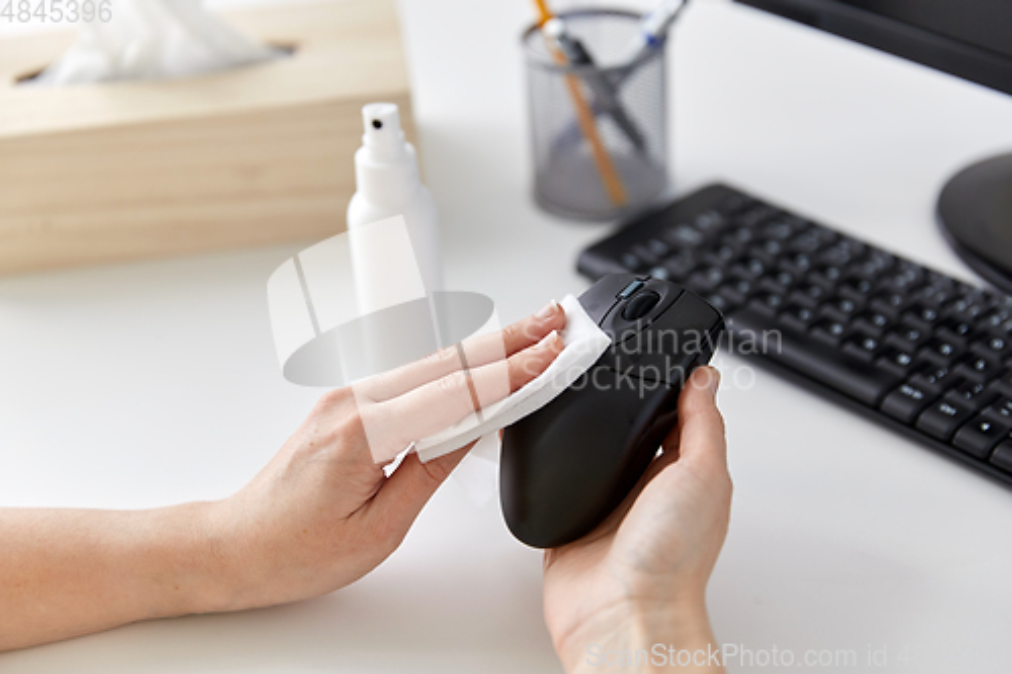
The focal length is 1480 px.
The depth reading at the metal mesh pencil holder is 0.767 meters.
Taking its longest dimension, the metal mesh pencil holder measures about 0.110 meters.
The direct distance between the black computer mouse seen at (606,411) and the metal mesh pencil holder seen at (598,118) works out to 0.257 meters.
